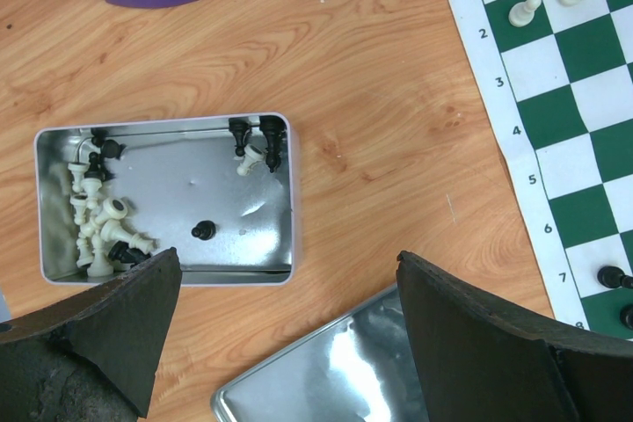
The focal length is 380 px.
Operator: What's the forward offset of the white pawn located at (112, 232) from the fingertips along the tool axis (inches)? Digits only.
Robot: 3.8
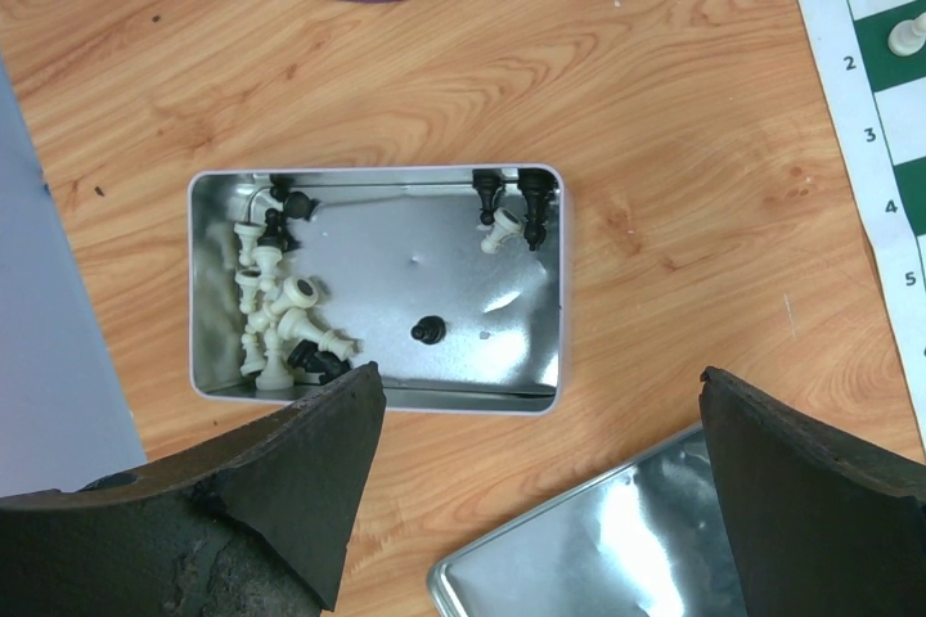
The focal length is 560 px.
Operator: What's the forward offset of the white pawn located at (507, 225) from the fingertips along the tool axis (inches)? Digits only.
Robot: 5.4
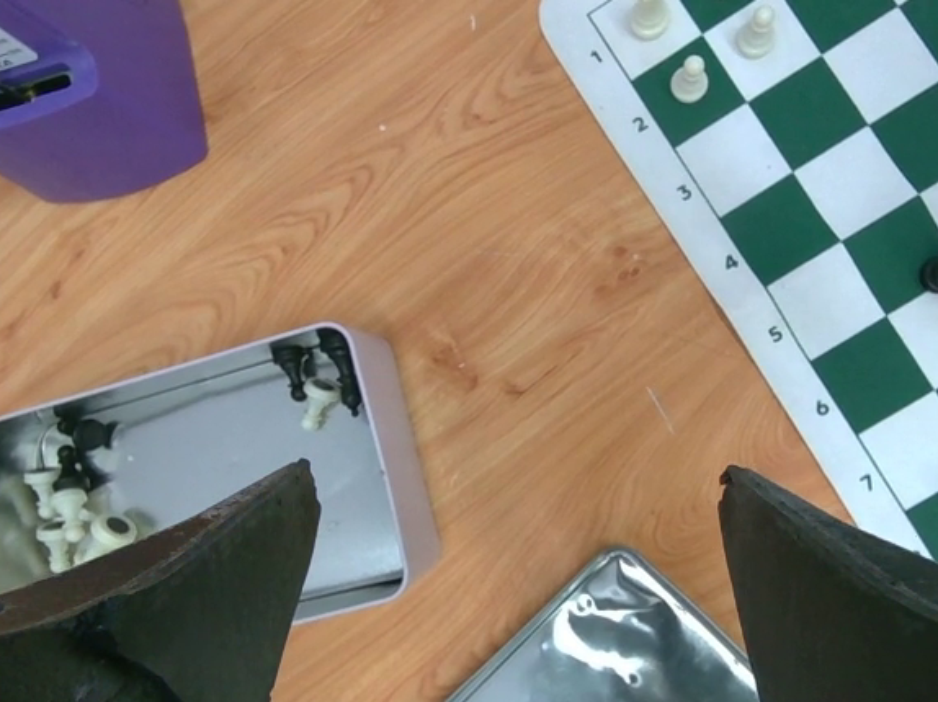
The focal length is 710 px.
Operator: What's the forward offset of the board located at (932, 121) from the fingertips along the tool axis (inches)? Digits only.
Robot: 7.8
